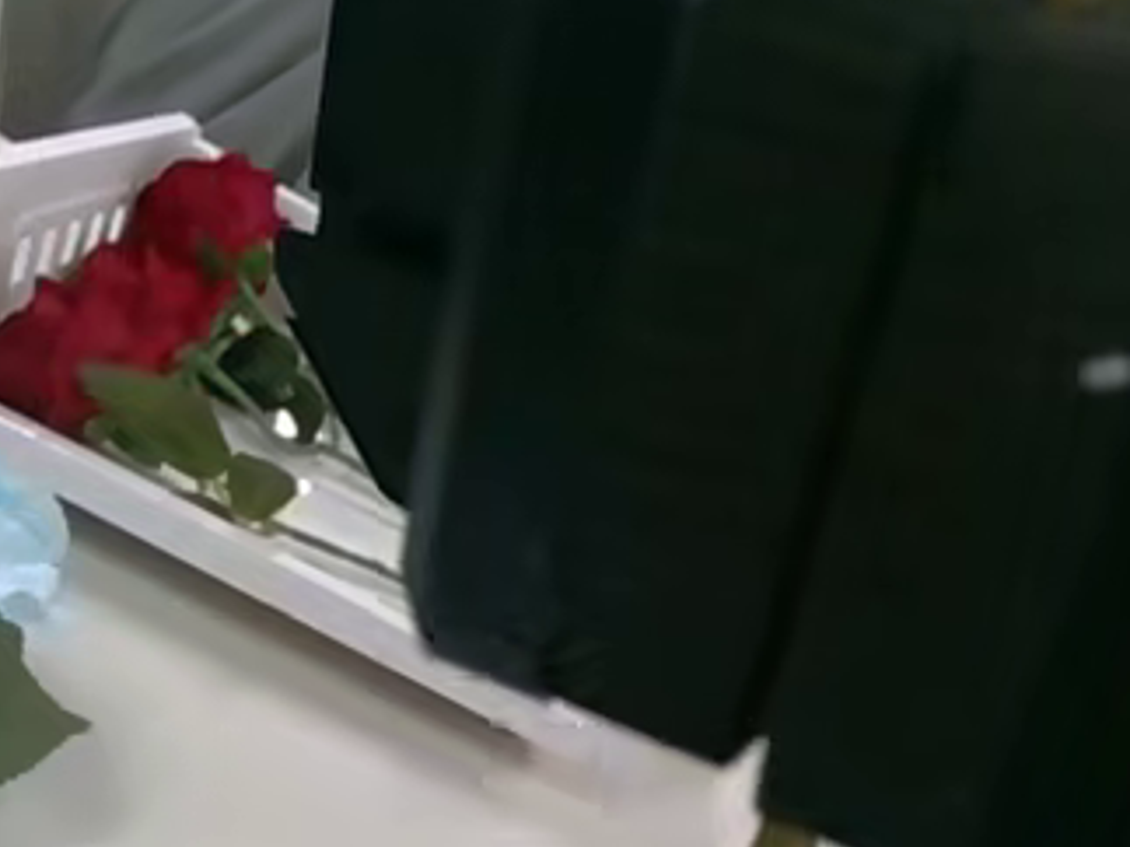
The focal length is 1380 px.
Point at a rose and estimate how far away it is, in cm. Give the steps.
Pixel: (194, 208)
Endpoints: (131, 224), (273, 202)
Size in pixels = sqrt((273 - 131)^2 + (224 - 202)^2) = 144 px
Real size ≈ 7.4 cm
Distance from the camera = focal length * real size / size in pixels = 1380 * 7.4 / 144 = 70.9 cm
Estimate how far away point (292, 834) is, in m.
0.507
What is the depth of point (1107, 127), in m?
0.054
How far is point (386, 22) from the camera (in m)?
0.103
